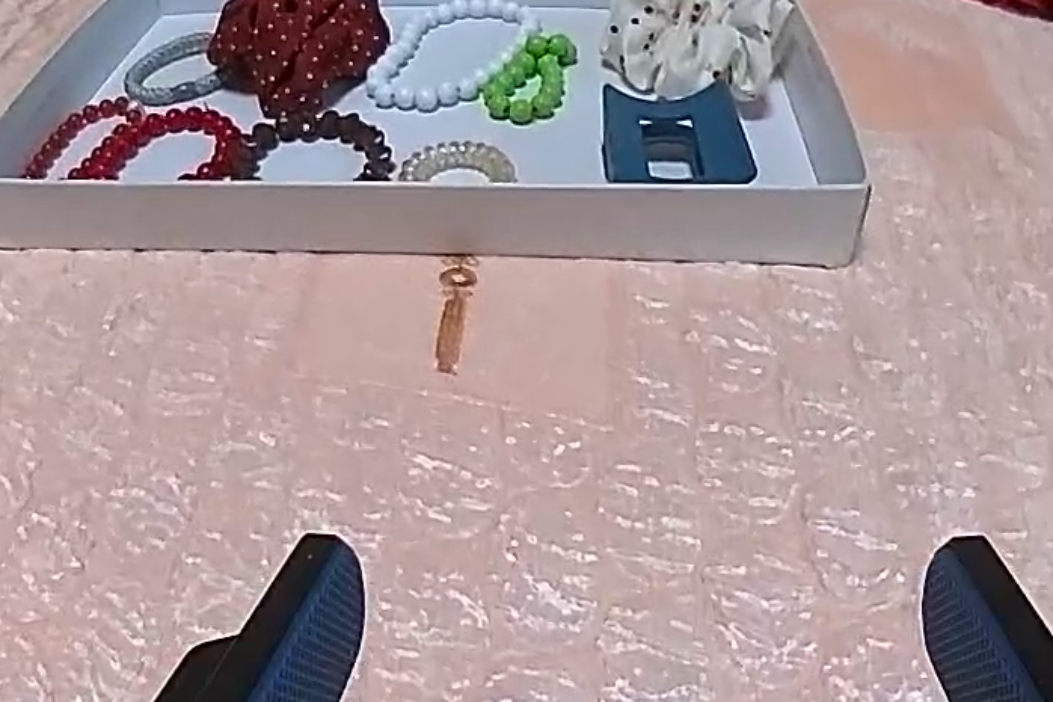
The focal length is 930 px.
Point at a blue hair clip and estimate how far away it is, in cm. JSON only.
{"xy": [675, 145], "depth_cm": 34.2}
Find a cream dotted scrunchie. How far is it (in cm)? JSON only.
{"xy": [697, 27], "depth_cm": 39.8}
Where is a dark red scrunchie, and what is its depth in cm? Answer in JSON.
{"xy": [297, 40], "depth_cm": 37.2}
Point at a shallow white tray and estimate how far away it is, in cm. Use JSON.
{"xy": [411, 228], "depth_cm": 30.7}
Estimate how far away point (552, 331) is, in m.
0.290
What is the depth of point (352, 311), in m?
0.290
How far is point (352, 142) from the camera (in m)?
0.356
